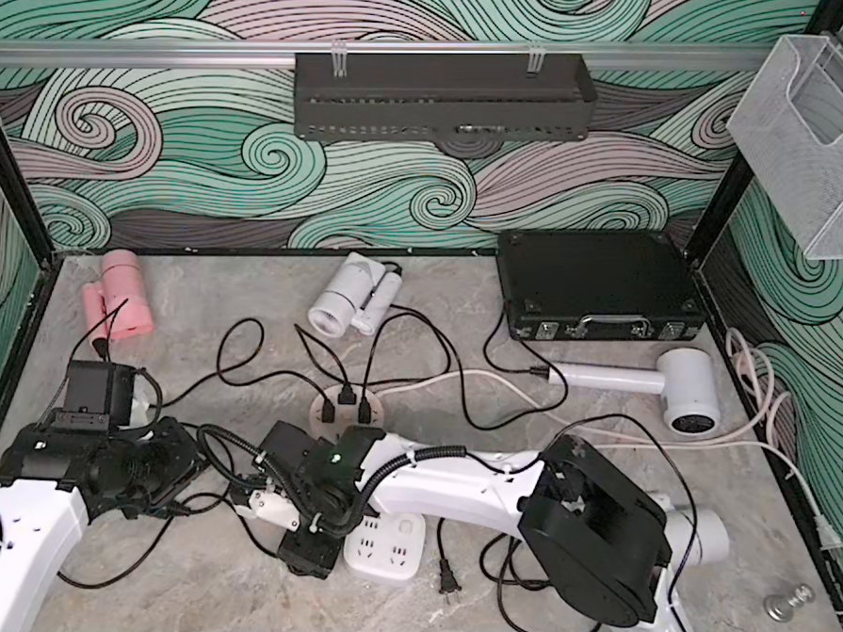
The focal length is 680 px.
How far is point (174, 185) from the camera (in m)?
1.182
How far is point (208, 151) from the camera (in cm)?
112.0
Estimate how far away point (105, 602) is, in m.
0.848
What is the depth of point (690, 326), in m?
1.077
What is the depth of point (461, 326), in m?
1.132
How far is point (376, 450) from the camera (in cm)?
65.5
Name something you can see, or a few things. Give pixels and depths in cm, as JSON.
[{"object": "black corner frame post", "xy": [718, 223], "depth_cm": 119.2}]
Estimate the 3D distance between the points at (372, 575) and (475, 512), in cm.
34.1
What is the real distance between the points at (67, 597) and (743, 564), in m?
0.855
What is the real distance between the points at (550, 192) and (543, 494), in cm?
77.1
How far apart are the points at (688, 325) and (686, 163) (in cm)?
28.0
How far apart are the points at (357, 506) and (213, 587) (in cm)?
31.9
